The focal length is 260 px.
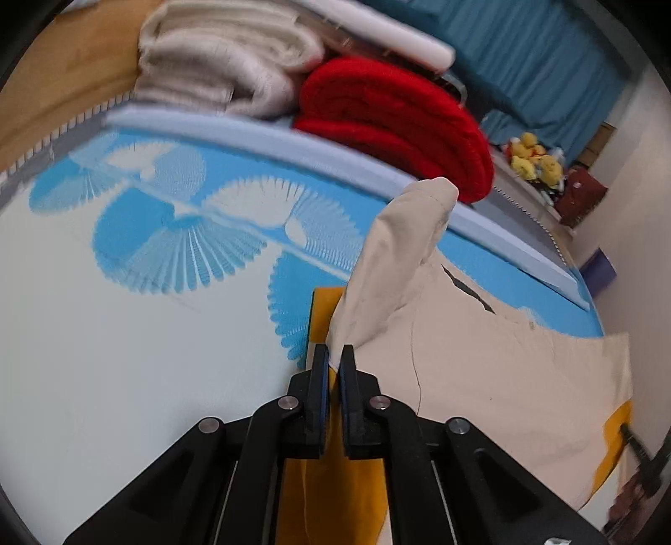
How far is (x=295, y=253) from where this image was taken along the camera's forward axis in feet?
1.14

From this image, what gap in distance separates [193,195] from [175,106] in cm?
40.0

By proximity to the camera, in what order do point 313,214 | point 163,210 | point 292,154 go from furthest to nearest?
point 292,154, point 313,214, point 163,210

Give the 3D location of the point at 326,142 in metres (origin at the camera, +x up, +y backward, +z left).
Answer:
(0.341, -0.554, 0.020)

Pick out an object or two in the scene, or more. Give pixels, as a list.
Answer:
- bed (105, 356)

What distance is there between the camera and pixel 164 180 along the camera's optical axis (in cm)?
33.8

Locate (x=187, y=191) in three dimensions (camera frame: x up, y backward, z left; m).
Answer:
(0.147, -0.343, 0.233)

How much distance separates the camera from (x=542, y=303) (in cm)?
57.3

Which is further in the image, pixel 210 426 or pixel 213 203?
pixel 213 203

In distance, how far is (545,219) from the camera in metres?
1.05

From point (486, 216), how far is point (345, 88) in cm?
59.8

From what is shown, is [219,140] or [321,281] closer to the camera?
[321,281]

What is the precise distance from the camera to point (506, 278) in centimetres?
55.1

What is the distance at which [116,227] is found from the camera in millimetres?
259

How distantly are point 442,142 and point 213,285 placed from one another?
0.60m

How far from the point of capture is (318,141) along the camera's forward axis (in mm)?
538

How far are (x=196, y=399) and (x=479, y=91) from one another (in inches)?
39.27

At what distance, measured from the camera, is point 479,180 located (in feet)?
1.88
